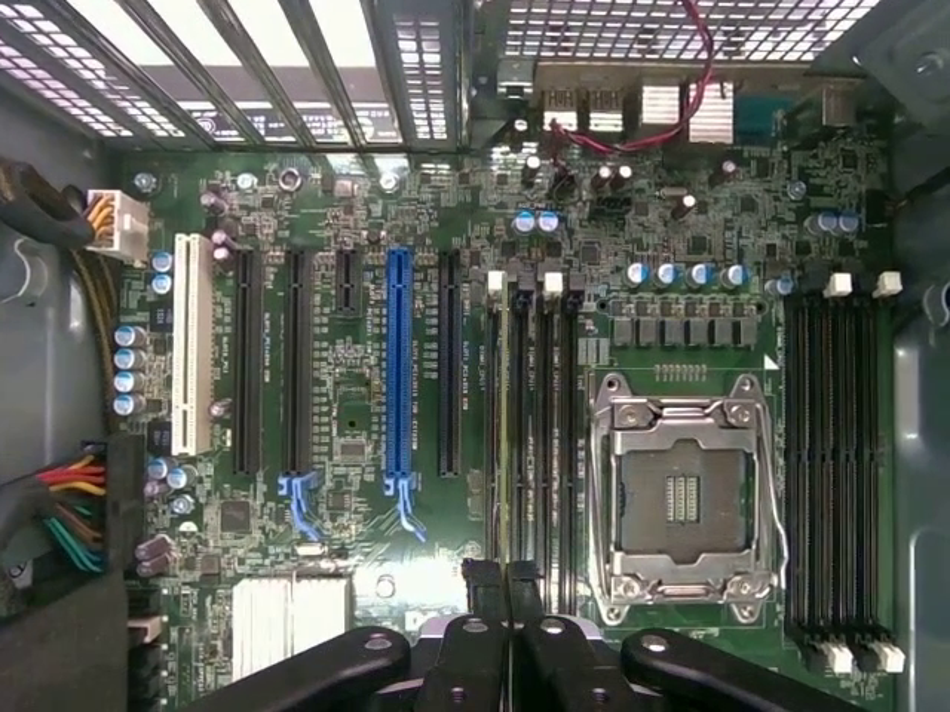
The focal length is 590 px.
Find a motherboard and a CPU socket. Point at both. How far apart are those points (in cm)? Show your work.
Motherboard: pixel (401, 371), depth ≈ 23.4 cm
CPU socket: pixel (685, 522), depth ≈ 23.8 cm
Difference in the image plane ≈ 13.1 cm
Depth difference = 23.8 - 23.4 = 0.4 cm
Total distance = √(difference in the image plane² + depth difference²) = √(13.1² + 0.4²) = 13.1 cm
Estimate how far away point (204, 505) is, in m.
0.24
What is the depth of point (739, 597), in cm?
23.6
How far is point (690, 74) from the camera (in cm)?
21.3
